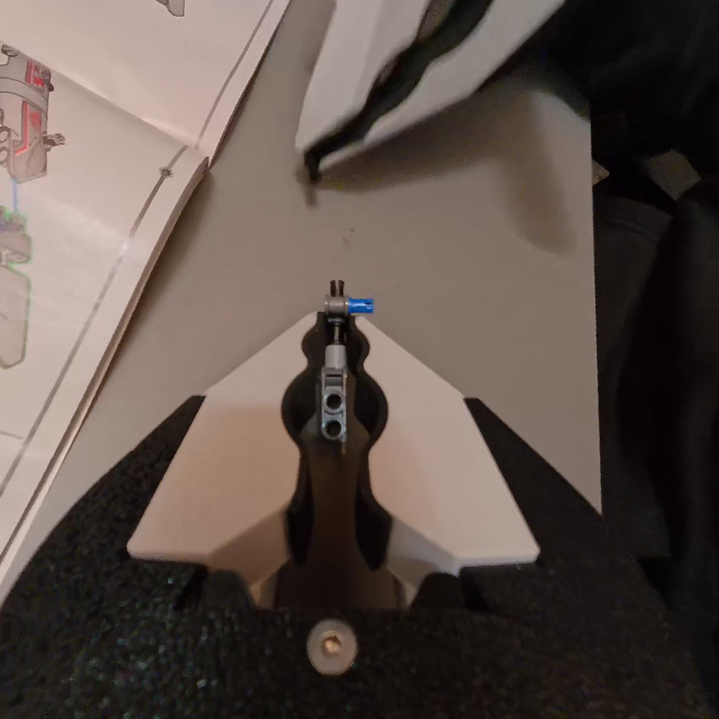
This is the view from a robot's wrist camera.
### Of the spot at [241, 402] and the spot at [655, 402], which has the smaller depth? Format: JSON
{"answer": "spot at [241, 402]"}

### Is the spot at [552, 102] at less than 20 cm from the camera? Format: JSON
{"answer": false}

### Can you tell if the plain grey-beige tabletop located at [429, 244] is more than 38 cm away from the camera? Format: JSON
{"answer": false}

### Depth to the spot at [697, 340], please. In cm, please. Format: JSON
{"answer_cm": 23.8}

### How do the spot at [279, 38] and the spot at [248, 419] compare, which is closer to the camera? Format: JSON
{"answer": "spot at [248, 419]"}

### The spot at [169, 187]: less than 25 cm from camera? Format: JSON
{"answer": true}

